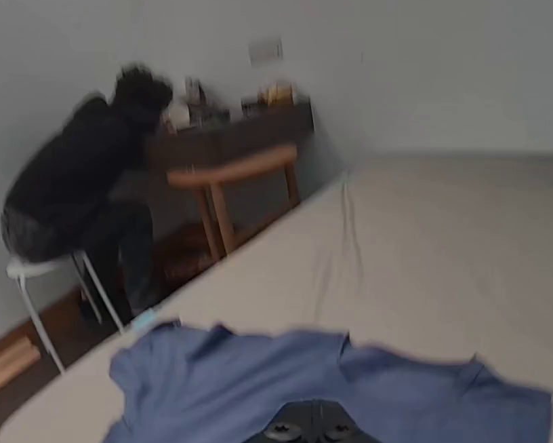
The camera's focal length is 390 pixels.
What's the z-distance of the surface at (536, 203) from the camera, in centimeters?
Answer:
79.8 centimeters from the camera.
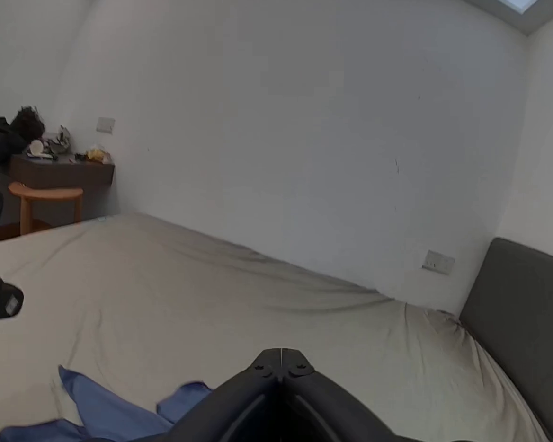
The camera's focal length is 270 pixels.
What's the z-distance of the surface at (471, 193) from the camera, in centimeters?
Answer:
116.0 centimeters from the camera.
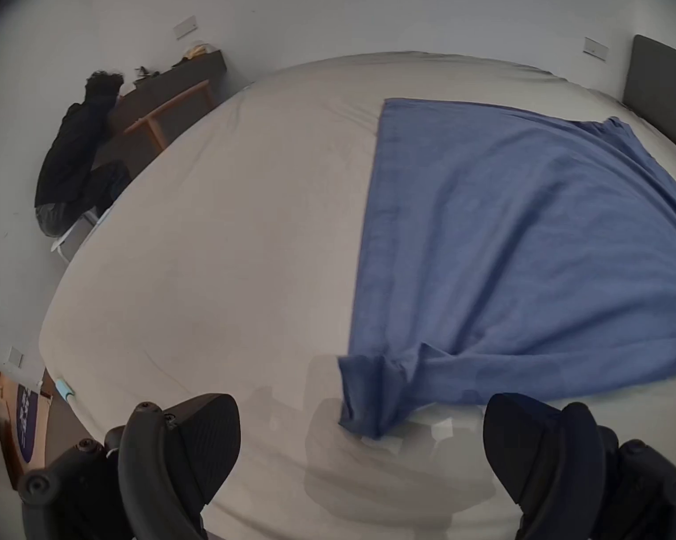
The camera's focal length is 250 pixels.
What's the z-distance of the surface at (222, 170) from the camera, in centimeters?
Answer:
35.5 centimeters from the camera.
